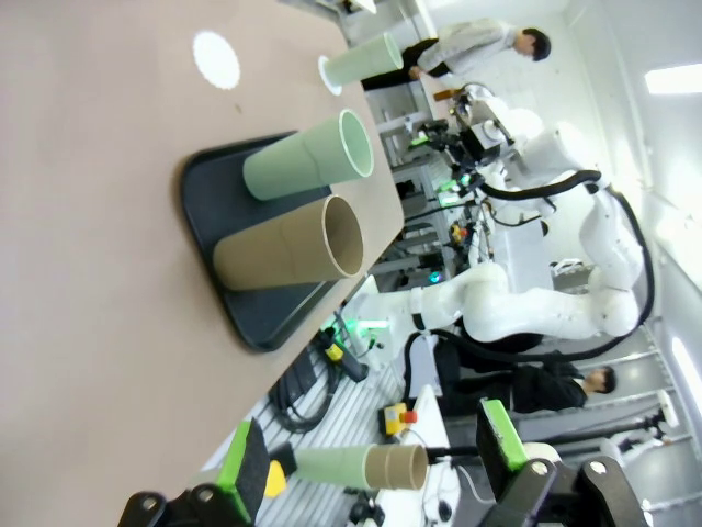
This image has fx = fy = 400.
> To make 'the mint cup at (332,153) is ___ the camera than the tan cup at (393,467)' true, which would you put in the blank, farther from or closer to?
closer to
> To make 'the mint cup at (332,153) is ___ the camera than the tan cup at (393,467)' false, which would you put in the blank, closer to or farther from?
farther from
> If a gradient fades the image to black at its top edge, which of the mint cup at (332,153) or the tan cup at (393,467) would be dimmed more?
the mint cup
